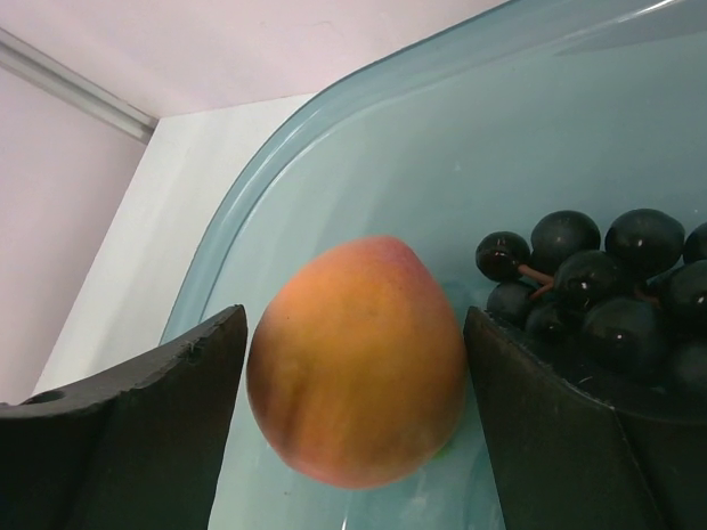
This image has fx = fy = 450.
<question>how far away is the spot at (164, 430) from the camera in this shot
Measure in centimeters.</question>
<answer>approximately 8.9 centimeters</answer>
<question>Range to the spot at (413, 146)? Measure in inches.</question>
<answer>approximately 8.9 inches</answer>
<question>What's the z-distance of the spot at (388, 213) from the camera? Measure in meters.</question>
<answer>approximately 0.221 meters</answer>
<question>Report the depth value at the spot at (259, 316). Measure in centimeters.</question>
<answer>approximately 26.4 centimeters</answer>
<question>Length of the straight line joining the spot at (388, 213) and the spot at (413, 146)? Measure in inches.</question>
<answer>approximately 1.5 inches</answer>
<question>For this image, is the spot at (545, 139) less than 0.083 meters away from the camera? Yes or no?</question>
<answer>no</answer>
